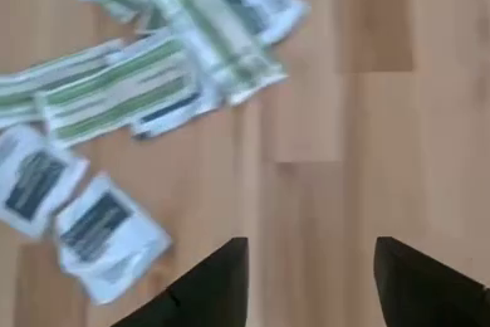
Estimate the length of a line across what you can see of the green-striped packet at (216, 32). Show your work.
Real size ≈ 3.3 cm
Edge pixels: (192, 53), (236, 16)
Size in the image = √((236 − 192)² + (53 − 16)²) = 57 px
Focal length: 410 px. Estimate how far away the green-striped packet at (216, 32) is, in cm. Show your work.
Distance = focal length × real size / size in the image = 410 × 3.3 / 57 = 23.7 cm
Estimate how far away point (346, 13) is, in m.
0.233
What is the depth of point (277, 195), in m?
0.219
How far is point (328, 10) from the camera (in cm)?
23.4
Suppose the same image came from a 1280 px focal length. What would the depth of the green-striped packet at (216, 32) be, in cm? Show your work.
Distance = focal length × real size / size in the image = 1280 × 3.3 / 57 = 74.1 cm
